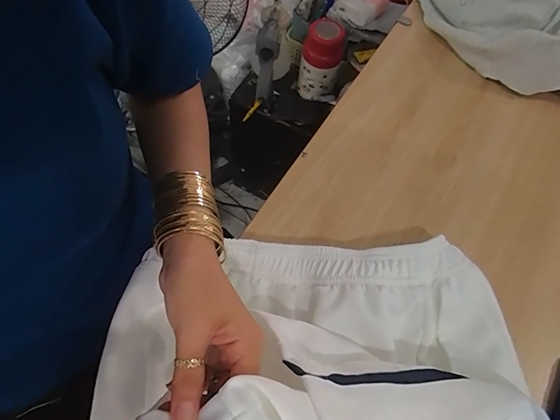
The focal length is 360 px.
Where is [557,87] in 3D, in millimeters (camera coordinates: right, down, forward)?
(408, -180, 533)

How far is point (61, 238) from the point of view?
224 millimetres

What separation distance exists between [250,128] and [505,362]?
0.955 m

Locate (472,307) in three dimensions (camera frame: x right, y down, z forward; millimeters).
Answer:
(192, 98, 362)

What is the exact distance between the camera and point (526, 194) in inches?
18.85

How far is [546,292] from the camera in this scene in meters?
0.411

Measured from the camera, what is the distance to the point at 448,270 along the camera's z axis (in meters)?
0.369

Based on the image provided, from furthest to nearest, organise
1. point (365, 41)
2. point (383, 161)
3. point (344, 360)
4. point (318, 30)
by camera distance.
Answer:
point (365, 41) → point (318, 30) → point (383, 161) → point (344, 360)

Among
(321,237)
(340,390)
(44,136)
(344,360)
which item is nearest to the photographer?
(44,136)

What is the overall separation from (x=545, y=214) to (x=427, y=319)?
243 mm

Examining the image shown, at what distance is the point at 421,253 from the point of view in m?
0.368

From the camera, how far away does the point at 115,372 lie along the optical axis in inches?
12.43

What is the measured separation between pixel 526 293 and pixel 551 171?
193mm

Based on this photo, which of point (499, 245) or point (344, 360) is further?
point (499, 245)

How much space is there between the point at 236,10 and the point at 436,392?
0.834m

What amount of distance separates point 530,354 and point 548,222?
176 mm

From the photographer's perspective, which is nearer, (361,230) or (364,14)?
(361,230)

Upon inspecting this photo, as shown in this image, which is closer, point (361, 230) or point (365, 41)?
point (361, 230)

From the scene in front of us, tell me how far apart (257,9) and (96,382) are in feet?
4.558

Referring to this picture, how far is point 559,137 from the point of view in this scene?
0.525 meters

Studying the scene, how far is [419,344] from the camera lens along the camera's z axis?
1.158 feet

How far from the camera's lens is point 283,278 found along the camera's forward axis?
37.6cm

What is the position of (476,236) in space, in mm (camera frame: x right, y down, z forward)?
(244, 33, 449)
